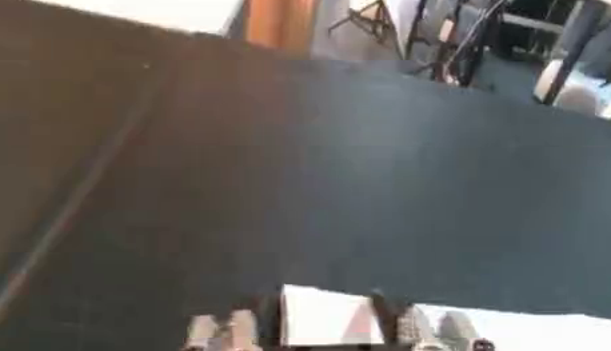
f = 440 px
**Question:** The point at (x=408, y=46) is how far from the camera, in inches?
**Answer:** Around 126.6in

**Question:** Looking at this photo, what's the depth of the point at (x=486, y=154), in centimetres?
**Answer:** Around 42.6cm

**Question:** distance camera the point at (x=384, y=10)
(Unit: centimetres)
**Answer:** Around 330.4cm

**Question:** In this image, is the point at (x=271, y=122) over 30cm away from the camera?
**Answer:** Yes

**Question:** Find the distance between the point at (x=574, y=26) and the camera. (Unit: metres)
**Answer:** Around 3.578m

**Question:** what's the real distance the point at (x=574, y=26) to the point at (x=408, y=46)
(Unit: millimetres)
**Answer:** Around 1479mm

